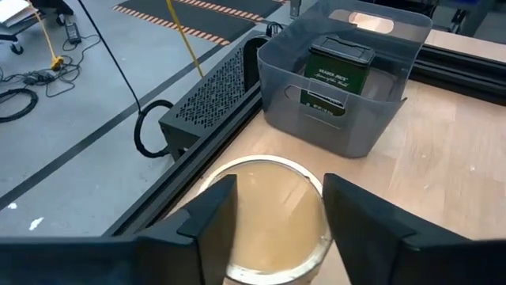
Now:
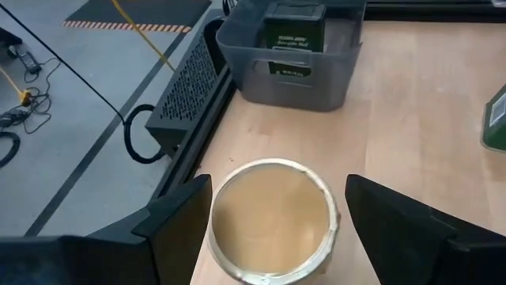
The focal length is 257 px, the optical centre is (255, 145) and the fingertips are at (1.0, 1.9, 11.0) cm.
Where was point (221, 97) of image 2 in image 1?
[244, 110]
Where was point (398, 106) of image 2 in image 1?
[424, 173]
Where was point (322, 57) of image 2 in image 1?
[360, 101]
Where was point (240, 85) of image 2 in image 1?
[266, 106]
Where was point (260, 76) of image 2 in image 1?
[289, 102]
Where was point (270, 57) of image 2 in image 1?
[306, 86]
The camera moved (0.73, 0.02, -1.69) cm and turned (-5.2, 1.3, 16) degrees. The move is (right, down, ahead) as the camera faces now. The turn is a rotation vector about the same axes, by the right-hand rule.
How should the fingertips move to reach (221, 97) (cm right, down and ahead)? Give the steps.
Same point in image 1: (244, 110)
Lens distortion: small
Corrected for the turn = (244, 110) rotated by (5.2, -1.3, -16) degrees = (225, 91)
Shift in y = 91 - 97 = -6 px, too small to triangulate
Estimated depth ~ 28.8 cm
Right of the camera = (x - centre x) * depth / focal length = (221 - 255) * 28.8 / 257 = -3.8 cm
Down from the camera = (y - centre y) * depth / focal length = (97 - 145) * 28.8 / 257 = -5.4 cm
Offset = (right, down, depth) - fingertips = (-3.8, -5.4, 28.8) - (1.0, 1.9, 11.0) = (-4.8, -7.3, 17.8) cm
Between the fingers? no
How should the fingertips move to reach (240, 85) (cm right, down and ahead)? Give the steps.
Same point in image 1: (266, 106)
Lens distortion: small
Corrected for the turn = (266, 106) rotated by (5.2, -1.3, -16) degrees = (246, 81)
Shift in x = 246 - 240 = 6 px, too small to triangulate
Estimated depth ~ 28.4 cm
Right of the camera = (x - centre x) * depth / focal length = (240 - 255) * 28.4 / 257 = -1.7 cm
Down from the camera = (y - centre y) * depth / focal length = (85 - 145) * 28.4 / 257 = -6.6 cm
Offset = (right, down, depth) - fingertips = (-1.7, -6.6, 28.4) - (1.0, 1.9, 11.0) = (-2.7, -8.5, 17.4) cm
Between the fingers? no
